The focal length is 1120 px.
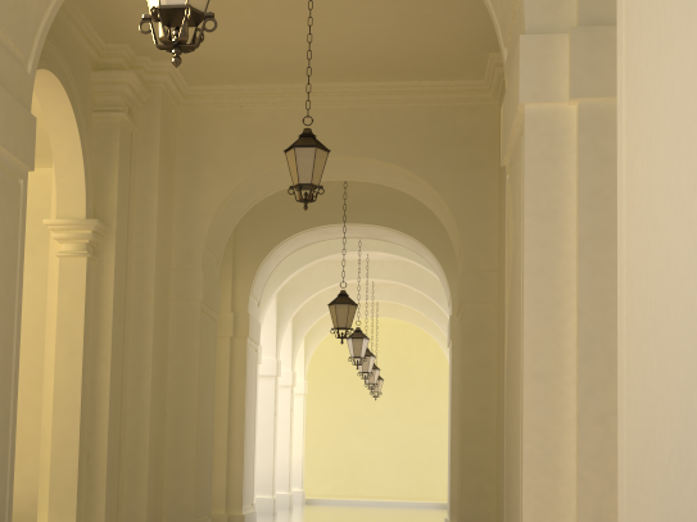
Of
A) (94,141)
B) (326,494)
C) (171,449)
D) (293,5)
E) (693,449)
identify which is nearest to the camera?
(693,449)

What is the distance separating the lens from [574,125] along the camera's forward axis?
694 centimetres

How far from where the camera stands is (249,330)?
788 inches

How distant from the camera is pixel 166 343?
15.3 metres

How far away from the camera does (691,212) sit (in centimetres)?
272

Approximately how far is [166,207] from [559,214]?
30.4 ft

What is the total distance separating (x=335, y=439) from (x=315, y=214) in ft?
73.8

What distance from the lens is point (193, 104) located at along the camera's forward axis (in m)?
16.0

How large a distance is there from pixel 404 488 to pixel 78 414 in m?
29.1

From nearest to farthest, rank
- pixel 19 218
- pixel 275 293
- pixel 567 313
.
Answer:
pixel 567 313
pixel 19 218
pixel 275 293

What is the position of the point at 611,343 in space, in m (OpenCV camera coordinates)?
(1.51, 0.48, 6.60)

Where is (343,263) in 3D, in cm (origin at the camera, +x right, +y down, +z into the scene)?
(-15, 8, 2934)

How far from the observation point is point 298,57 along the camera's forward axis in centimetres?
1480

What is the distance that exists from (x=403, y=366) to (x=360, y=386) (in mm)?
1785

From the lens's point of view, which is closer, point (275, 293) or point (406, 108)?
point (406, 108)

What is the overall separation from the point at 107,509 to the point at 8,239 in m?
6.25

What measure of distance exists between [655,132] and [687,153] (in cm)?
39

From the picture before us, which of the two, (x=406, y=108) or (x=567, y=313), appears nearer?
(x=567, y=313)

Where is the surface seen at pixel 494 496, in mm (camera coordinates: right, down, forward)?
(1927, 3123, 14850)

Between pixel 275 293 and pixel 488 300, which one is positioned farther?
pixel 275 293

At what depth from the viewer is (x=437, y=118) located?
51.9 feet

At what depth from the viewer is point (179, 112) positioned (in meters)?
16.1

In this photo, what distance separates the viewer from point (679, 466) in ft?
9.01
